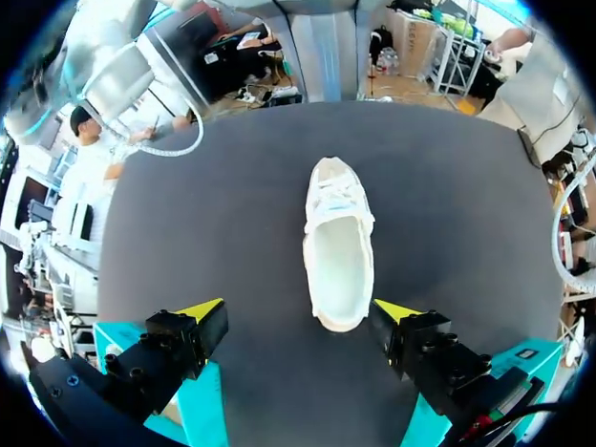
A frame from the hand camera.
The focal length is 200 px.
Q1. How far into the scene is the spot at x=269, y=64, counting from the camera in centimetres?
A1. Roughly 145.1 cm.

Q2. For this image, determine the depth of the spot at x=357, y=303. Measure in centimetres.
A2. 23.4 cm from the camera.

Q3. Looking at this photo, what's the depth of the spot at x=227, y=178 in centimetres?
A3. 44.9 cm or so.

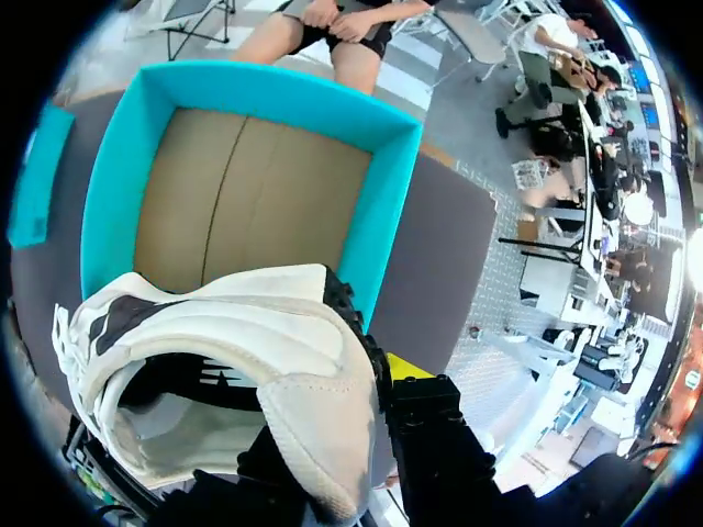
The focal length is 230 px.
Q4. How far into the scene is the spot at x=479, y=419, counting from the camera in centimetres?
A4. Roughly 207.2 cm.

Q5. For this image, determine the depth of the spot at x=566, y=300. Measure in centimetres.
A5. 133.0 cm from the camera.

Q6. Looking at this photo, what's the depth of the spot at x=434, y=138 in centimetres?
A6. 121.7 cm or so.

